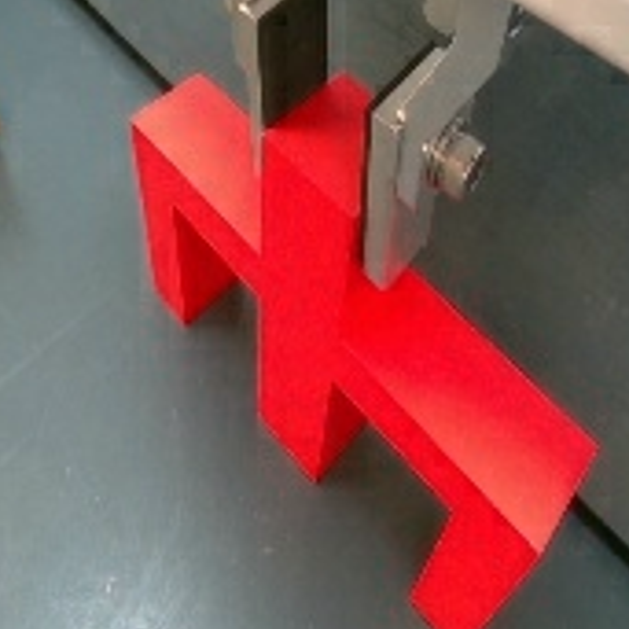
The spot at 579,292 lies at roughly 8.1 inches from the camera.
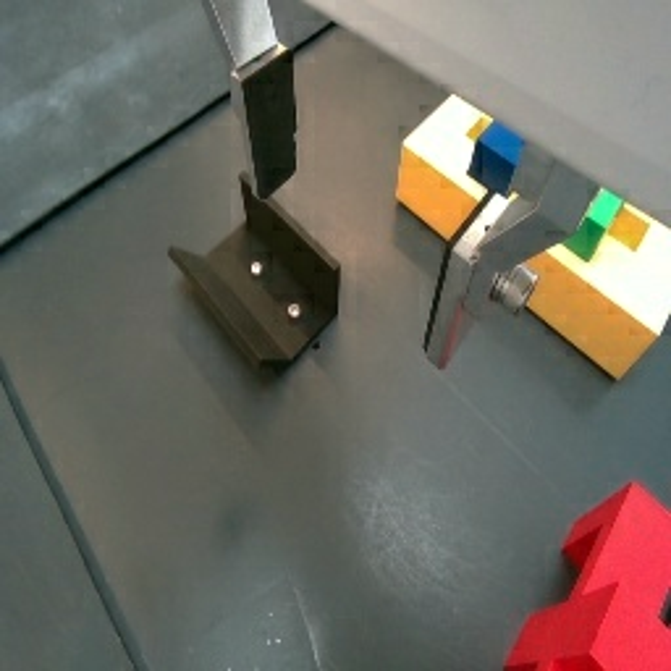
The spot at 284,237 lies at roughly 13.9 inches from the camera.
